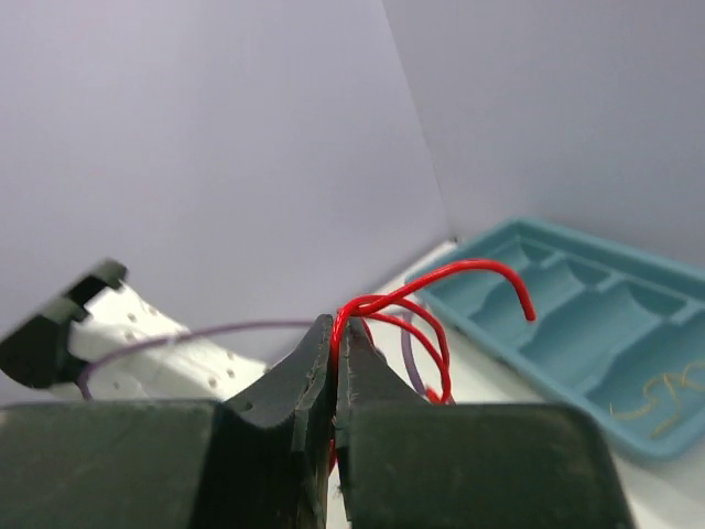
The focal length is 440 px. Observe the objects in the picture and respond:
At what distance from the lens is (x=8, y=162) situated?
62.6cm

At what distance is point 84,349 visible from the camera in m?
0.390

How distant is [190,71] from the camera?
28.33 inches

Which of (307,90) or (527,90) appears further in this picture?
(307,90)

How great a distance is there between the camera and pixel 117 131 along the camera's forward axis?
2.254ft

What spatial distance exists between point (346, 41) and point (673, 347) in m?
0.759

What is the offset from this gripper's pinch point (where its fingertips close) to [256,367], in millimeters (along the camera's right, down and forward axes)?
(-89, 76, 265)

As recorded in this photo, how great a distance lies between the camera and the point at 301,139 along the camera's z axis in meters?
0.852

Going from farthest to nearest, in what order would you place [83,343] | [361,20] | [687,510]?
[361,20], [687,510], [83,343]

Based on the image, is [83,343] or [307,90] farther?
[307,90]

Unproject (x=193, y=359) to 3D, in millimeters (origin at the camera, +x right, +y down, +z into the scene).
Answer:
(-144, 82, 388)

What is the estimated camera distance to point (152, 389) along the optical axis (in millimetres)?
406

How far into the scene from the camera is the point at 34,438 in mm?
32

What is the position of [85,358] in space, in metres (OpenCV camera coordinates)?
(-0.249, 0.084, 0.398)

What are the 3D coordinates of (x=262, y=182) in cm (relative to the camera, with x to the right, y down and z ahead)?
(-17.6, -16.3, 83.4)

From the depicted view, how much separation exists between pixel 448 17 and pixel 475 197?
376 millimetres

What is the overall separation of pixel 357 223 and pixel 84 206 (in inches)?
20.52

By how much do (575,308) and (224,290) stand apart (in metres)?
0.622

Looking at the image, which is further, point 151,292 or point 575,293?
point 151,292

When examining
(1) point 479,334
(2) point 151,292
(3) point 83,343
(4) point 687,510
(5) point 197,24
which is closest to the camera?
(3) point 83,343

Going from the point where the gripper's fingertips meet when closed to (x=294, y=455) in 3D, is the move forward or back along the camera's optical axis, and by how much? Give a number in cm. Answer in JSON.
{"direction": "back", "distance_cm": 10.2}

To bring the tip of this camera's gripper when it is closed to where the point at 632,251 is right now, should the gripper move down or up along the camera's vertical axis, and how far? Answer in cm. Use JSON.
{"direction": "up", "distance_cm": 4.4}

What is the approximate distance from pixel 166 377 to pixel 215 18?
61.5cm

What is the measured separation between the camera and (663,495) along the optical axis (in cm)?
46.8

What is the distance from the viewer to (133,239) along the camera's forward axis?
2.430 ft

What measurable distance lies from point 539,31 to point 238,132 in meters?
0.525

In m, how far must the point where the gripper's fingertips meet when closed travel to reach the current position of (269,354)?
0.824
